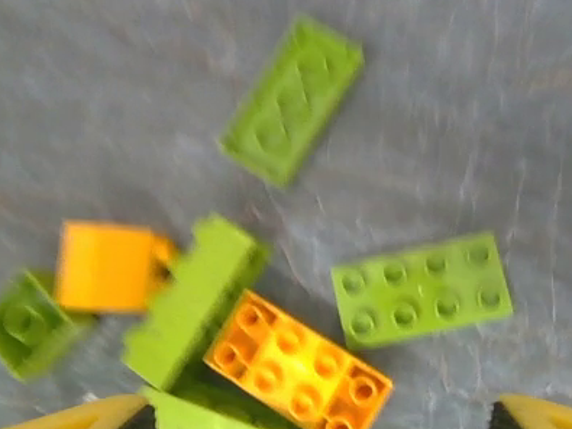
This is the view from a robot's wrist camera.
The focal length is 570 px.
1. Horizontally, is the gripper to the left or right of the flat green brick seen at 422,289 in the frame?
Left
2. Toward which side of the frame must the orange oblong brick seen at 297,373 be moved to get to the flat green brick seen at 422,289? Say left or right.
Right
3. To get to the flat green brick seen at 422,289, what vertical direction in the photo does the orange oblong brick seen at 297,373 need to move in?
Up
